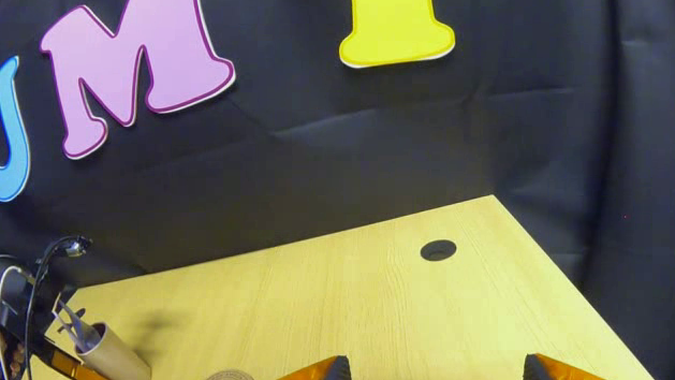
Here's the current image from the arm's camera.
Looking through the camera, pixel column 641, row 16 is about 0.284 m away.
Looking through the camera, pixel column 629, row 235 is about 0.398 m away.
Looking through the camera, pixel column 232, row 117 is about 0.505 m away.
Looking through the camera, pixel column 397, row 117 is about 0.507 m away.
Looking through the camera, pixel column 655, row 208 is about 0.349 m away.
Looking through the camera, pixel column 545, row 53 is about 0.421 m away.
